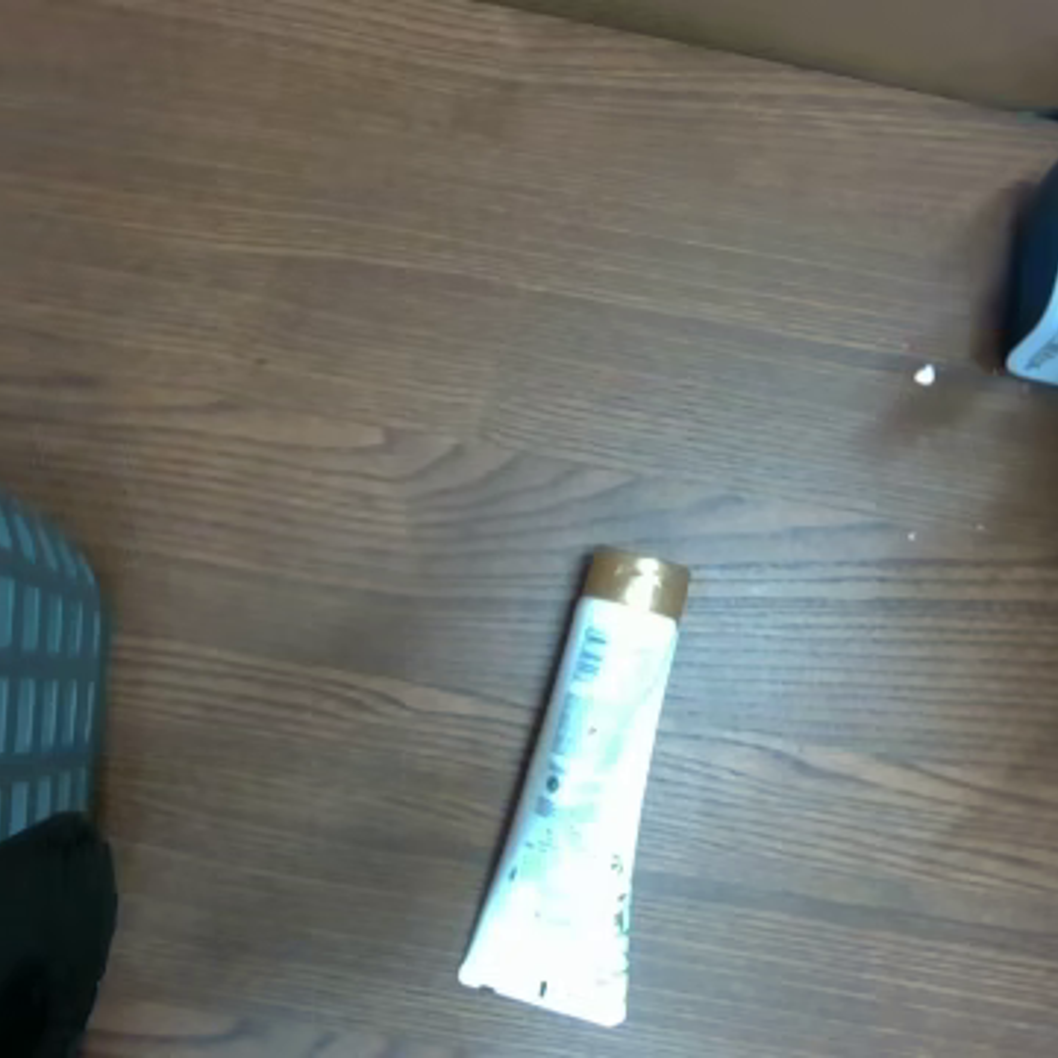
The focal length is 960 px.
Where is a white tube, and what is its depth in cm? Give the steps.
Pixel: (545, 956)
Edge pixels: (538, 1003), (666, 566)
Size in pixels = sqrt((666 - 538)^2 + (1003 - 566)^2) = 455 px
Physical size: about 20.8 cm
Distance = focal length * physical size / size in pixels = 960 * 20.8 / 455 = 43.9 cm
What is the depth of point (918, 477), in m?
0.507
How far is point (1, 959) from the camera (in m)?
0.077
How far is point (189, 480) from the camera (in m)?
0.476
